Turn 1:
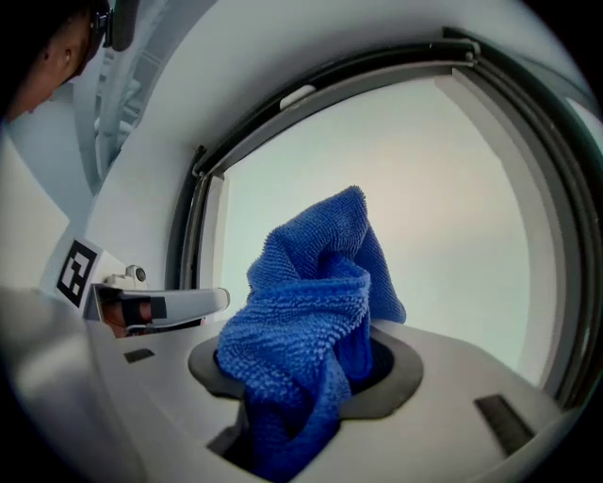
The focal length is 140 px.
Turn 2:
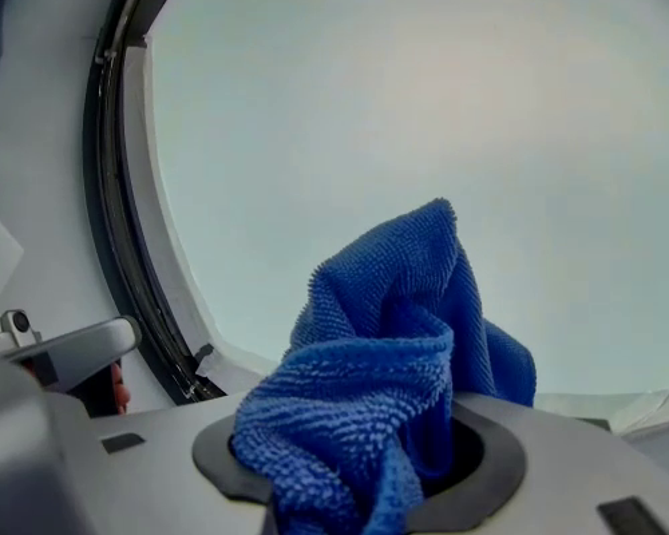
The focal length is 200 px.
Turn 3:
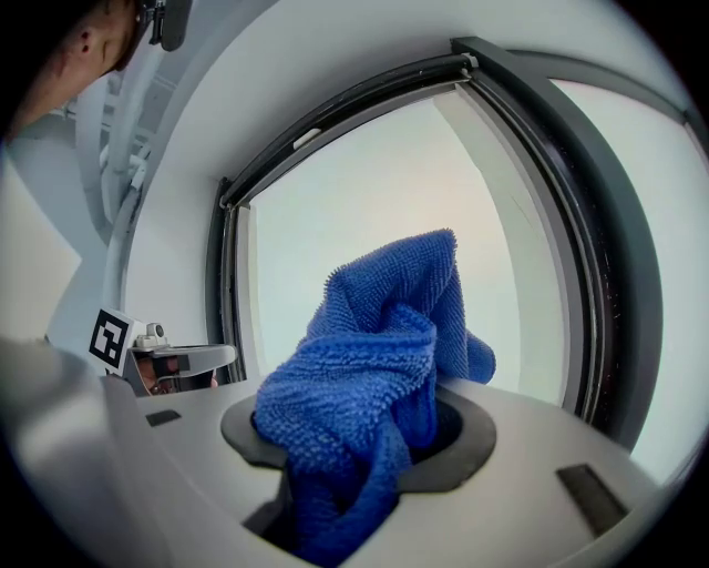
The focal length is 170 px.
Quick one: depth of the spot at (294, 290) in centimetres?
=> 41.7 centimetres
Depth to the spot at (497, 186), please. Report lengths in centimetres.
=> 21.8 centimetres
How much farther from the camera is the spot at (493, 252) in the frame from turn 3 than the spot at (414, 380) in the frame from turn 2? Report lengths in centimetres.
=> 17.1 centimetres
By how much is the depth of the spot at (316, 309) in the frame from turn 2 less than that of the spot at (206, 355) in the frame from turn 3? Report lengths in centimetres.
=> 7.7 centimetres
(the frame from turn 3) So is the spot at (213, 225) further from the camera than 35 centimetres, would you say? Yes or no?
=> yes
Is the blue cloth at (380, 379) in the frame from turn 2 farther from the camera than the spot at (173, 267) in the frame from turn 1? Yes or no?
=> no
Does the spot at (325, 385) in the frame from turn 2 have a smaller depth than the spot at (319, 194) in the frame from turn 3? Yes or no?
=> yes
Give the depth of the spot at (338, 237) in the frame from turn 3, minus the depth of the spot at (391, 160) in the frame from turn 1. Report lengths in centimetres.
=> 17.1 centimetres
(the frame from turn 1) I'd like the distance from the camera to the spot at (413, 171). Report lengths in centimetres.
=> 17.5 centimetres
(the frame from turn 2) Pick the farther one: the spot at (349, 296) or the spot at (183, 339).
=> the spot at (183, 339)
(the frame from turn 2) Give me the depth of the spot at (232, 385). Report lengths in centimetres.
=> 28.6 centimetres
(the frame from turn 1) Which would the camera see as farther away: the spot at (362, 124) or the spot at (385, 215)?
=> the spot at (362, 124)
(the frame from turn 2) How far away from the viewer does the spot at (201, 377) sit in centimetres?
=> 31.6 centimetres
